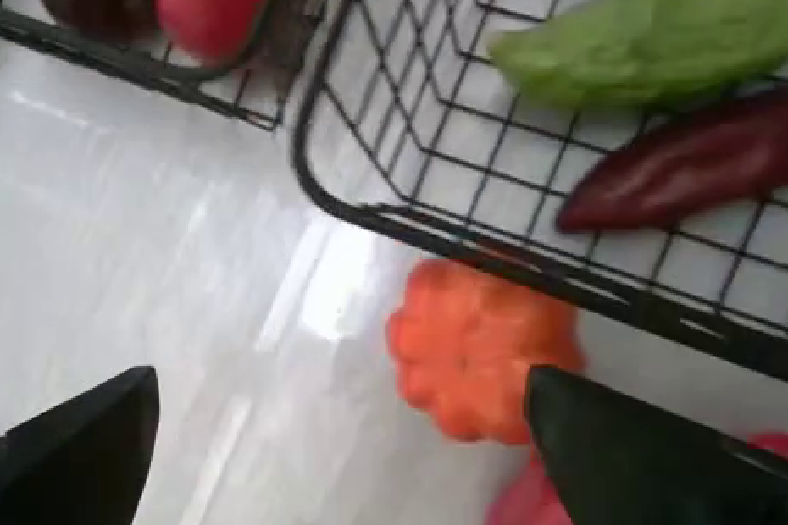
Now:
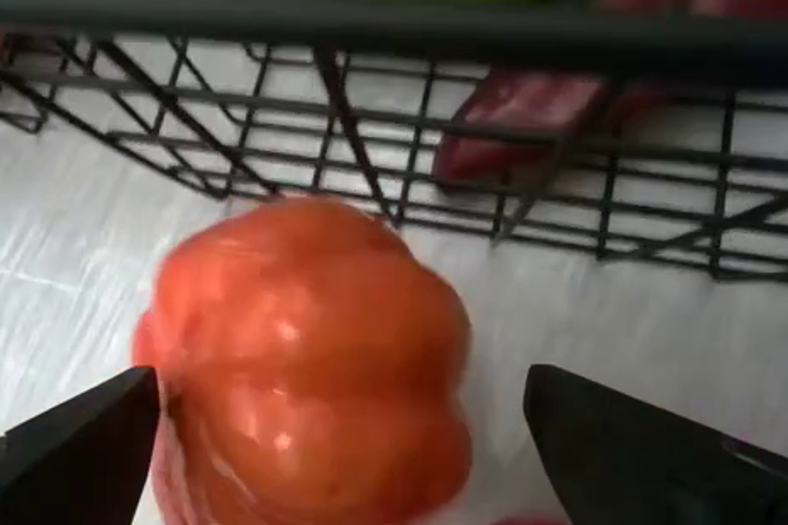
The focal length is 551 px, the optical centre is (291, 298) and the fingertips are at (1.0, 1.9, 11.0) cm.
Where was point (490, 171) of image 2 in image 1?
[594, 228]
